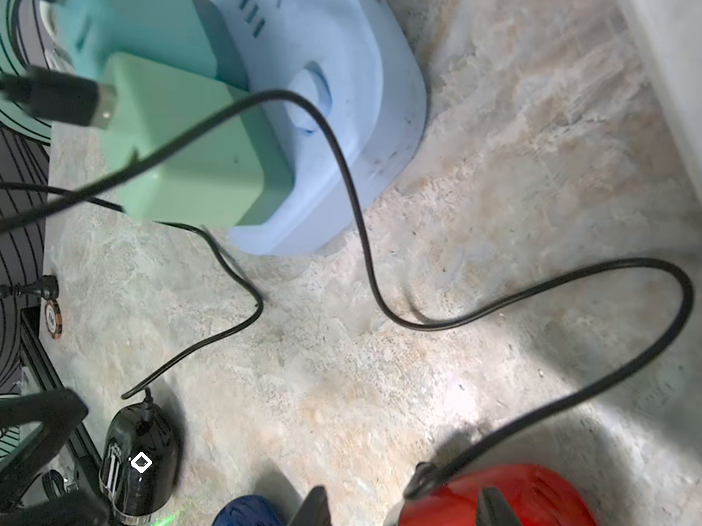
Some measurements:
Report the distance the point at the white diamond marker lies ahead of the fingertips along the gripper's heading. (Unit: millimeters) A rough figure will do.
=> around 113 mm
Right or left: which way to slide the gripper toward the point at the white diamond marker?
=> left
